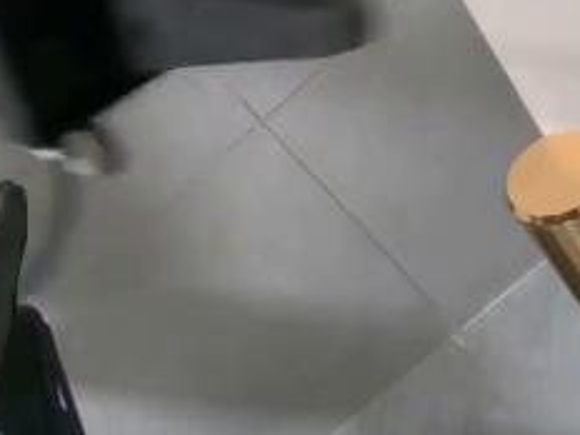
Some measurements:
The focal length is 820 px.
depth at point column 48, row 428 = 58.8 cm
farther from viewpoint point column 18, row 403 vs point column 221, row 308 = point column 221, row 308
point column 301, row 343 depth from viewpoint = 87.4 cm
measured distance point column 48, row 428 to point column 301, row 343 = 34.1 cm
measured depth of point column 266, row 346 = 86.6 cm
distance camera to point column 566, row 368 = 83.6 cm
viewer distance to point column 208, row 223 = 78.3 cm
